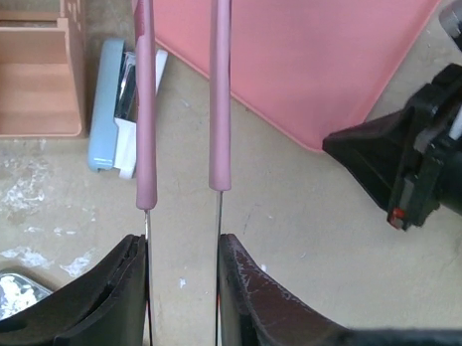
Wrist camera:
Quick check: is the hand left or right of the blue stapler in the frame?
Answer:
Right.
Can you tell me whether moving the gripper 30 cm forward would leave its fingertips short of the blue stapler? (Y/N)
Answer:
N.
